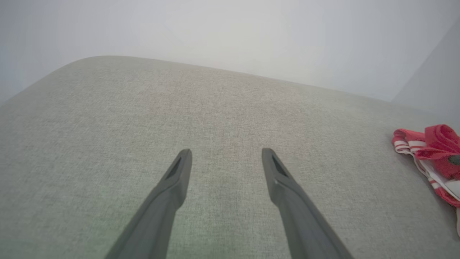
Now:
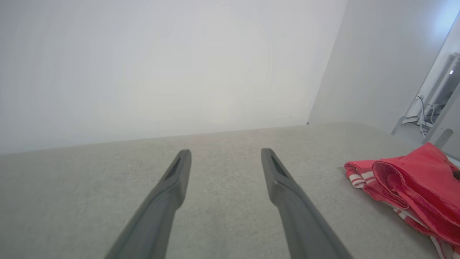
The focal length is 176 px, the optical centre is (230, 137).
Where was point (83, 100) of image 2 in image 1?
[200, 34]
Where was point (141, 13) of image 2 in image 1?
out of view
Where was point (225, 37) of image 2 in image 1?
out of view
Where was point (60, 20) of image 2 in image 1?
out of view
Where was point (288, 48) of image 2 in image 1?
[398, 16]
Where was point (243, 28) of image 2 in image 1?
out of view
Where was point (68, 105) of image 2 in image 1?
[188, 36]
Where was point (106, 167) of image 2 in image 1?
[226, 80]
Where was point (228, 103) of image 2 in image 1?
[315, 63]
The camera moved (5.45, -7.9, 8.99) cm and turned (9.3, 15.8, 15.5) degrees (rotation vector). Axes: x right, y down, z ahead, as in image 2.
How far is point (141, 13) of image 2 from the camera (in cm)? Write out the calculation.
Same point in image 1: out of view, so can't triangulate
Depth by eye ≈ 35.8 cm
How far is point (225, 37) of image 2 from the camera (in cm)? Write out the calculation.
Same point in image 1: out of view, so can't triangulate
Depth by eye ≈ 45.4 cm
